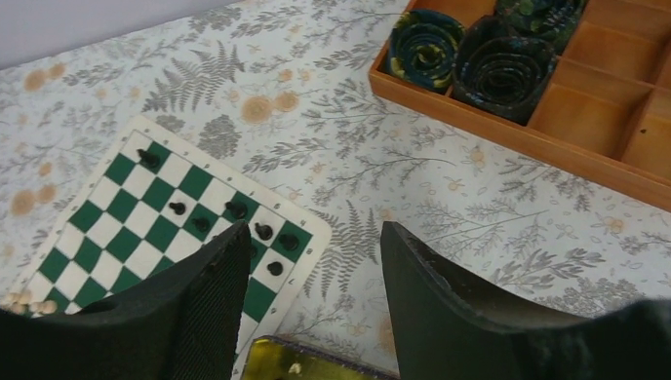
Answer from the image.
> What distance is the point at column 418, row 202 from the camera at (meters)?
About 0.46 m
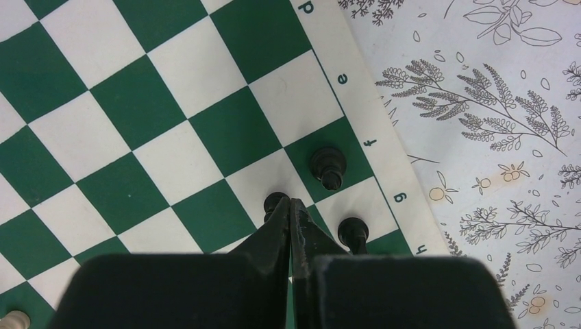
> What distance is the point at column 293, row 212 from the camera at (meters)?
About 0.12 m
